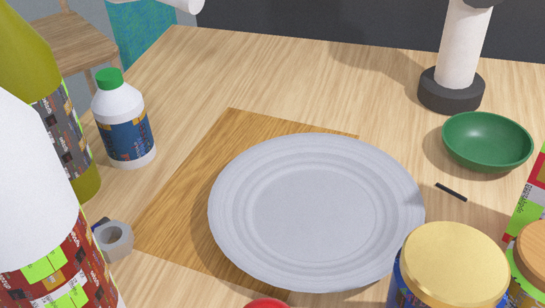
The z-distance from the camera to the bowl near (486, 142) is 623 millimetres.
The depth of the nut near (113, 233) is 527 millimetres.
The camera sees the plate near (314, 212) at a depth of 545 millimetres.
